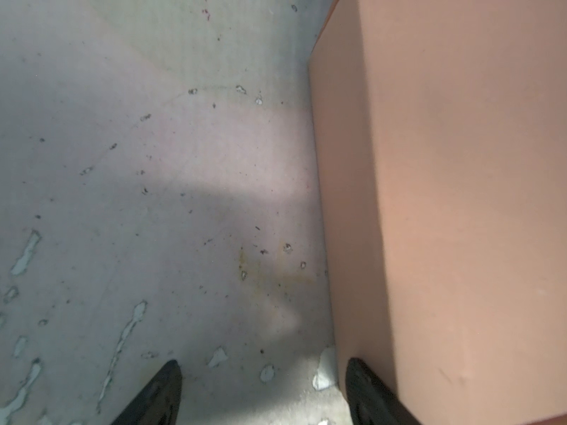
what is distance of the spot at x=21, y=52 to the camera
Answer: 90 mm
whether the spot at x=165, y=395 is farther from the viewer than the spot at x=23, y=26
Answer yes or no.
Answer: no
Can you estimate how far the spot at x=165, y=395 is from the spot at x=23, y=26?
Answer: 142 mm
